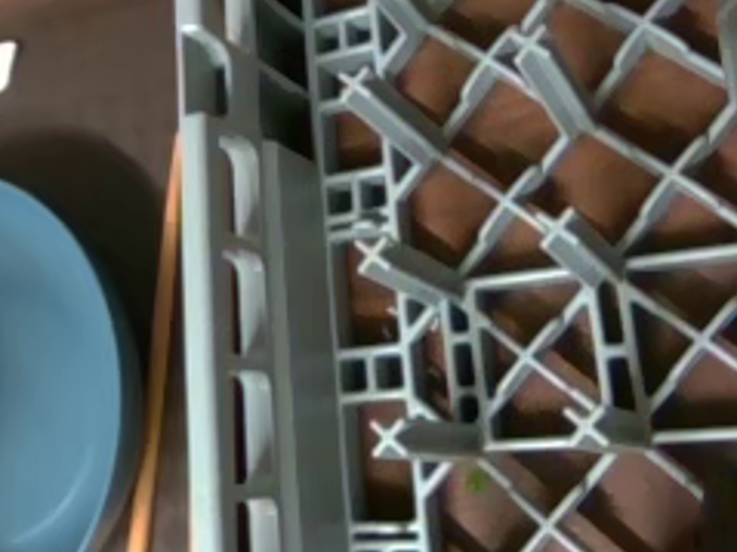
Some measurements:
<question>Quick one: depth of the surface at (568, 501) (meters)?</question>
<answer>0.343 meters.</answer>
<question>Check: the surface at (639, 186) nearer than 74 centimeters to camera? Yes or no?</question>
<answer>Yes.</answer>
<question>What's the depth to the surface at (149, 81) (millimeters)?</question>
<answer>444 millimeters.</answer>
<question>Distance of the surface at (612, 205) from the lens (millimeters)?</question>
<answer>359 millimeters.</answer>
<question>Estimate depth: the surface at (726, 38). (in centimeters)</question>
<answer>28.8 centimeters.</answer>
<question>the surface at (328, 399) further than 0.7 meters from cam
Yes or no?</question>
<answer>No.</answer>
